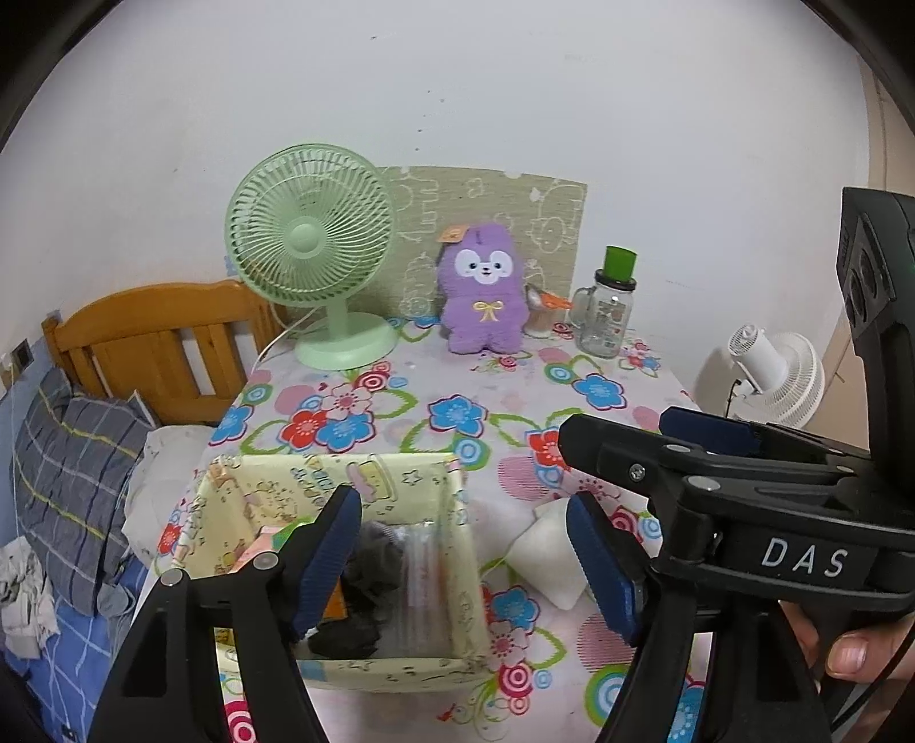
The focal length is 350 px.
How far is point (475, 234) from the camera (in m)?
0.55
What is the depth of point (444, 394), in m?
0.47
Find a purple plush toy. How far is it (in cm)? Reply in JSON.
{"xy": [481, 269], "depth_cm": 52.2}
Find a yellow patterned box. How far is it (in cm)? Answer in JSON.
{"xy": [246, 494], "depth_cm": 24.8}
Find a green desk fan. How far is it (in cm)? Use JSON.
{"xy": [309, 225], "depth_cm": 33.3}
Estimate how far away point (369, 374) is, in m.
0.50
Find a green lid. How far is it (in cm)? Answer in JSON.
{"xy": [617, 259], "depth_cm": 48.0}
